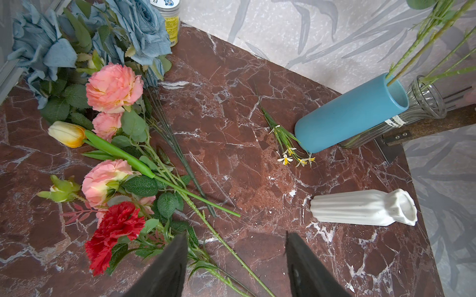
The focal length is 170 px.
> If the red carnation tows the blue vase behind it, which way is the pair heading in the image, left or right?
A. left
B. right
A
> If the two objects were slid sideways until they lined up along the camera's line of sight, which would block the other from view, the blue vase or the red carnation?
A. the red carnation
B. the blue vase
A
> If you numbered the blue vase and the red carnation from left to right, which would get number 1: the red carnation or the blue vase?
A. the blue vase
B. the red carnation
B
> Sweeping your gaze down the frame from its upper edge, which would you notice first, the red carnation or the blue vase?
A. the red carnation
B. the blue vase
B
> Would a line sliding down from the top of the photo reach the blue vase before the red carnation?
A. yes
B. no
A
